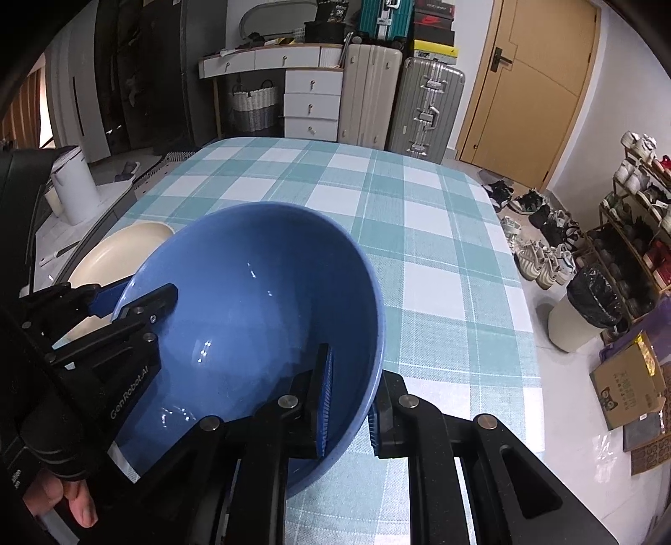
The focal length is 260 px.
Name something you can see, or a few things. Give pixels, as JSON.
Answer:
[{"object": "bin", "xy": [587, 306]}]

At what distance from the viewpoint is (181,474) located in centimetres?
4.6

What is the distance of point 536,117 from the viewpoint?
124.5cm

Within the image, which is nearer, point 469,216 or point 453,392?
point 453,392

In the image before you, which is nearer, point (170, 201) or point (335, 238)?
point (335, 238)

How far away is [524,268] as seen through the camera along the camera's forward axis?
0.987 meters

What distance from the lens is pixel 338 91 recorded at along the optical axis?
1151 millimetres

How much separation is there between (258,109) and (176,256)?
1.682 meters

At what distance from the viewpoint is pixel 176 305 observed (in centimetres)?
15.5

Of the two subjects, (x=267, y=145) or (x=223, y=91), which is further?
(x=223, y=91)

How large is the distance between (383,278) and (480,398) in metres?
0.173

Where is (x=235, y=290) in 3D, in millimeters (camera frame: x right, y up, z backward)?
(-83, 0, -177)

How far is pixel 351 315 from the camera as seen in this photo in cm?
13.3

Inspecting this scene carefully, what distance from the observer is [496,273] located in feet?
1.074

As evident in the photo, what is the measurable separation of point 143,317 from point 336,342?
0.112m

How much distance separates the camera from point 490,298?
0.298 m

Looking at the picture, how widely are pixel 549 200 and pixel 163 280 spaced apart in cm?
229.3

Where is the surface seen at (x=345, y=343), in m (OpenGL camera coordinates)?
(-0.001, -0.029, -0.137)
